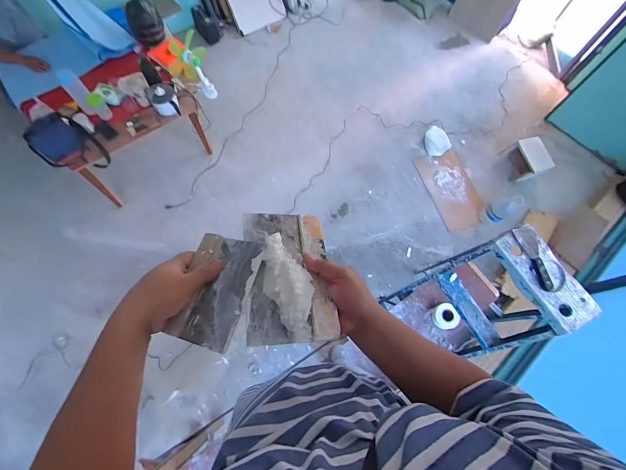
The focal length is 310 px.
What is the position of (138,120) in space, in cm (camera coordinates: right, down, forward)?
(-109.1, -71.1, 192.3)

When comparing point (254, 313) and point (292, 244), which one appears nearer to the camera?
point (254, 313)

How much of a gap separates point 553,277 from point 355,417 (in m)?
0.900

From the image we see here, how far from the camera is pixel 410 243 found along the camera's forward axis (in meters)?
2.415

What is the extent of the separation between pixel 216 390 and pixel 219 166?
1672mm

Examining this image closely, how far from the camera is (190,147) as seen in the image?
2.431 meters

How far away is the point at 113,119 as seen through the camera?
1.906 meters

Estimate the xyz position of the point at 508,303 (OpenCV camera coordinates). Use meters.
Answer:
(1.349, 0.472, 2.125)

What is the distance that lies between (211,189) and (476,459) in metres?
2.551

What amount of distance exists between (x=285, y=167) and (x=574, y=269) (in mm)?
2313

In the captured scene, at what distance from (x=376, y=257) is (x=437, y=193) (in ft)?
2.462

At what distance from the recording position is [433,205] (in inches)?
98.55

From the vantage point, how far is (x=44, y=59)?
2.015 metres

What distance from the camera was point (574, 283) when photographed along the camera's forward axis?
0.897m

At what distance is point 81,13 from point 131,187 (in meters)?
1.108

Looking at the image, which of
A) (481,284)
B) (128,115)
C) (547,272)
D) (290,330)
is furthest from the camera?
(128,115)

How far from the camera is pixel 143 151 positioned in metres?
2.281

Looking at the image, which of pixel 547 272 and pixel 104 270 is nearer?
pixel 547 272

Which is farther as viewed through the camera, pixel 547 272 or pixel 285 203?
pixel 285 203

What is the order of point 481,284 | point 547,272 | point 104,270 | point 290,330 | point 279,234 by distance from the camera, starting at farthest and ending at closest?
point 104,270 > point 481,284 > point 547,272 > point 279,234 > point 290,330

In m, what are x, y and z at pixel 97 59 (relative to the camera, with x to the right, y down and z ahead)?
(-1.413, -1.147, 2.019)

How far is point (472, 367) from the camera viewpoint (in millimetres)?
411

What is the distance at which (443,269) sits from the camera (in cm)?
118.5
